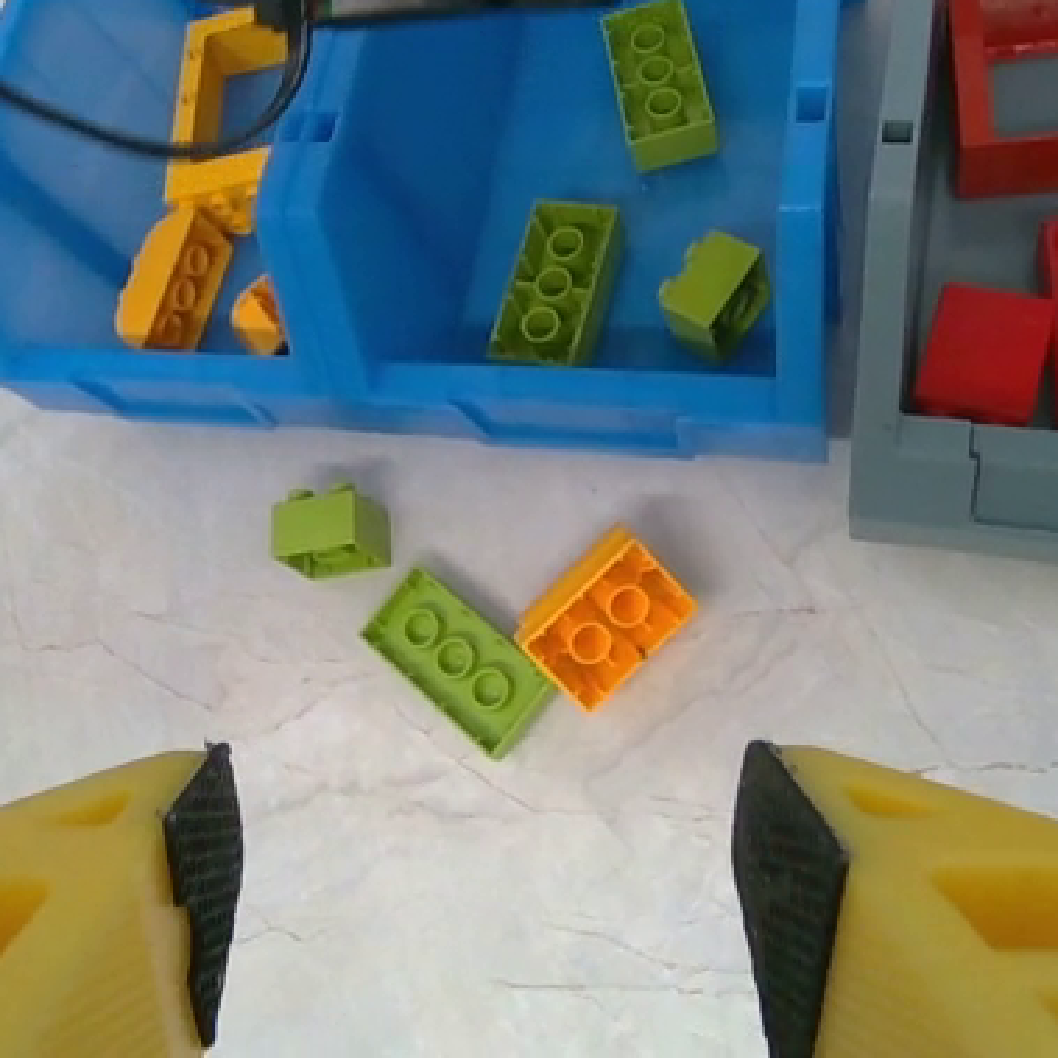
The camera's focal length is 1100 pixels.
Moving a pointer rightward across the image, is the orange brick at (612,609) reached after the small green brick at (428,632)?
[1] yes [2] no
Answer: 1
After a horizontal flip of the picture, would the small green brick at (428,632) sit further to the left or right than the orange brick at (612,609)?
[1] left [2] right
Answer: 2
